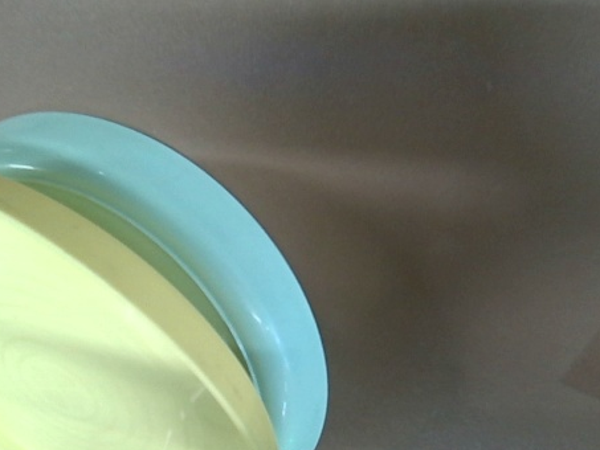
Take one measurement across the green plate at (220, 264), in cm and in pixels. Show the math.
Physical span ≈ 13.5 cm
Edge pixels: (24, 115), (328, 388)
Span in the image = √((328 - 24)² + (388 - 115)²) = 409 px
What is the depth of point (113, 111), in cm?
15.8
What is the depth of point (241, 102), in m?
0.14
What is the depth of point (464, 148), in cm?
12.9
